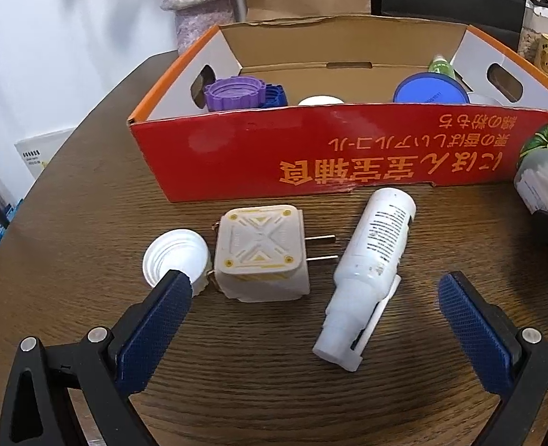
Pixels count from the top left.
Q: I'd like the distance from the camera to the white bottle located at (371, 260).
A: The distance from the camera to the white bottle located at (371, 260) comes out to 128 millimeters.
Q: From where this photo was taken, how far away is the surface at (150, 49)?
A: The surface at (150, 49) appears at a camera distance of 494 millimeters.
Q: Depth ordering question: the surface at (531, 86) in front of the surface at (471, 17) relative to the camera?
A: Yes.
Q: What's the depth to the surface at (235, 9)?
A: The camera is separated from the surface at (235, 9) by 395 millimeters.
